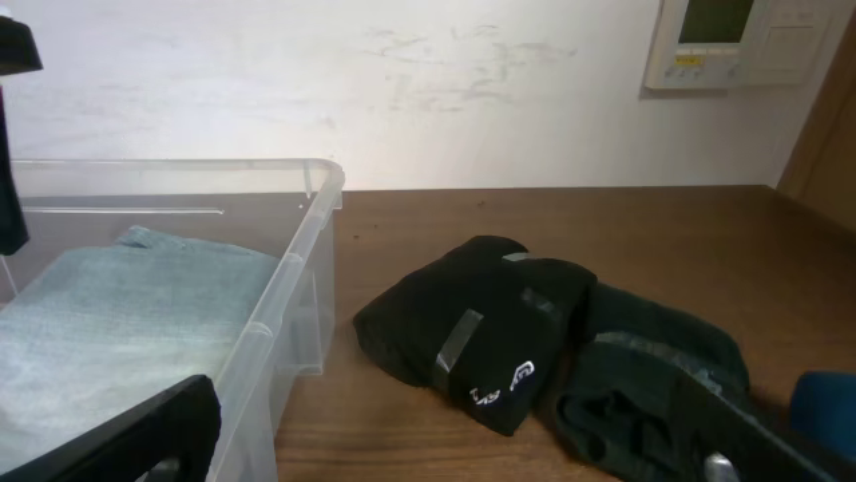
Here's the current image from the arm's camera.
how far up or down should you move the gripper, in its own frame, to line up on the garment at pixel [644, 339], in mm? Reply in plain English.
The gripper's vertical error to the garment at pixel [644, 339], expressed in its own frame, is 120 mm down.
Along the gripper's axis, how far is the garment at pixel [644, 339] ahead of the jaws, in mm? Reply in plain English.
The along-axis distance from the fingertips to the garment at pixel [644, 339] works out to 178 mm.
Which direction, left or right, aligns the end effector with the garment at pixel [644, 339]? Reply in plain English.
To reach the garment at pixel [644, 339], the hand has to go right.
